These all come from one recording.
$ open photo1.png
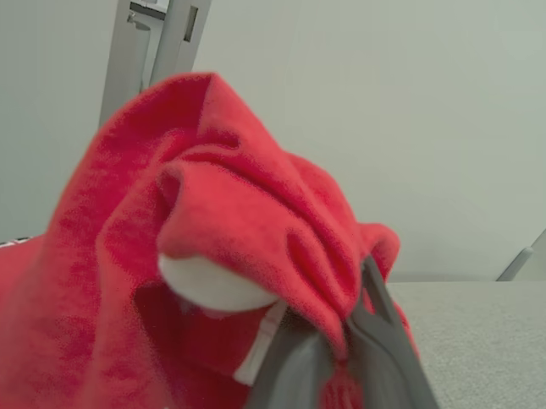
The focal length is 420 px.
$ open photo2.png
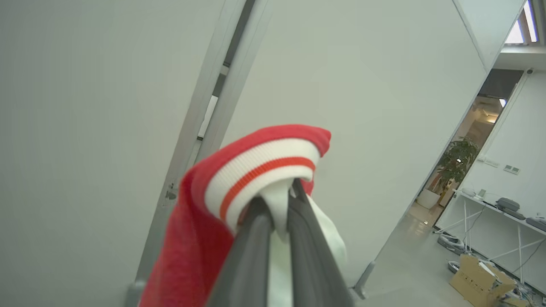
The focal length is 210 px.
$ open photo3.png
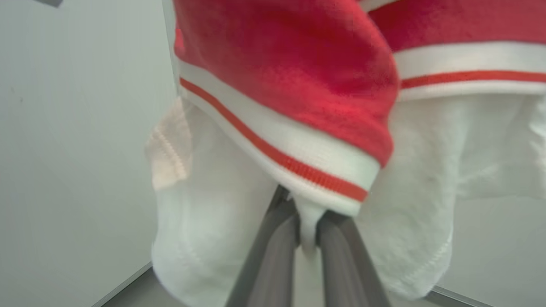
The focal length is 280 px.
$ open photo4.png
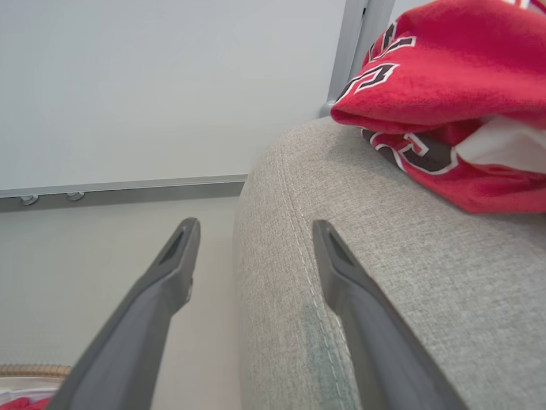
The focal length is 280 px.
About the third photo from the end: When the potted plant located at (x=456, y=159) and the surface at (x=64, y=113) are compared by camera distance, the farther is the potted plant located at (x=456, y=159).
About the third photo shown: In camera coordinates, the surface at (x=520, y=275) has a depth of 505 mm.
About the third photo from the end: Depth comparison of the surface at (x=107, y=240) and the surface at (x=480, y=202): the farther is the surface at (x=480, y=202).
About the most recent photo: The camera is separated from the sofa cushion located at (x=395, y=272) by 141 mm.
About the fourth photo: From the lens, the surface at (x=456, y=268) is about 137 mm away.
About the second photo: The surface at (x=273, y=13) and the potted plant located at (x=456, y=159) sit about 4392 mm from each other.
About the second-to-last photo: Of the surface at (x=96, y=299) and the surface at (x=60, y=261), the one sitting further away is the surface at (x=96, y=299).
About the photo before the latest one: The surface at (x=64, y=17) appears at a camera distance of 438 mm.
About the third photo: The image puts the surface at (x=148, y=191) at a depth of 659 mm.
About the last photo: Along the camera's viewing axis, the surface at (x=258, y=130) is 544 mm out.
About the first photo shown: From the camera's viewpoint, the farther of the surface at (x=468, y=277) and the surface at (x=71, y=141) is the surface at (x=468, y=277).
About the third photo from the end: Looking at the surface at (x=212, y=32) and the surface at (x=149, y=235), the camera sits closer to the surface at (x=212, y=32).
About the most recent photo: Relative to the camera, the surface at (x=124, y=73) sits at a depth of 424 mm.
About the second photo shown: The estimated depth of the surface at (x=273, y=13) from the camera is 380 mm.
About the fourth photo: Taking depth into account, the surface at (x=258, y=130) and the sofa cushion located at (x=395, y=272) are 448 mm apart.
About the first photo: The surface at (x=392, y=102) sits 580 mm from the camera.
